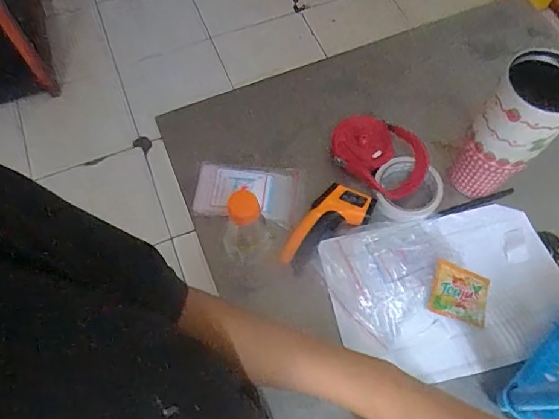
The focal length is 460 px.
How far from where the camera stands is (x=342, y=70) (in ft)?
2.664

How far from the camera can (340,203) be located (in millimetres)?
644

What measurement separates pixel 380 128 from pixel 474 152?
0.490 feet

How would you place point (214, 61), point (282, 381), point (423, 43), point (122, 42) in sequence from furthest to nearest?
point (423, 43)
point (214, 61)
point (122, 42)
point (282, 381)

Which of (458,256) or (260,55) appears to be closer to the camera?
(458,256)

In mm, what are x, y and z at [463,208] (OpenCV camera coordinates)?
(266, -1, 672)

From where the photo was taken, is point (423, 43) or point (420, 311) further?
point (423, 43)

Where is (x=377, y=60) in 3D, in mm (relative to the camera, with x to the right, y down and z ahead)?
(174, -263, 821)

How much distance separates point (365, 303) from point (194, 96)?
0.439 meters

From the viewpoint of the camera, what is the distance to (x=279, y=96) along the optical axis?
812mm

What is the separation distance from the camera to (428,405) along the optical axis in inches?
12.38

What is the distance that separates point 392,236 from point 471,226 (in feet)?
0.400

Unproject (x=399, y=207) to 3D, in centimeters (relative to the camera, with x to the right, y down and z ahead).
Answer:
(17.1, -0.2, 66.2)

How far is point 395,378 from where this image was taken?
329 mm

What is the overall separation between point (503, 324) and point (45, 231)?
534 millimetres

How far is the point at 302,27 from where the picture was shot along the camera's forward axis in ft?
2.562

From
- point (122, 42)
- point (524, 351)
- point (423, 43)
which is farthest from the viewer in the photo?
point (423, 43)

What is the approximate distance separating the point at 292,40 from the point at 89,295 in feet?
1.868

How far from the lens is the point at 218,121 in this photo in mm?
832

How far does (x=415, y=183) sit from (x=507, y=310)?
8.15 inches

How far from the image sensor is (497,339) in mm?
580

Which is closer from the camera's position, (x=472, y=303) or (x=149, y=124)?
(x=472, y=303)

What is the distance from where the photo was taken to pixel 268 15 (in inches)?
26.95
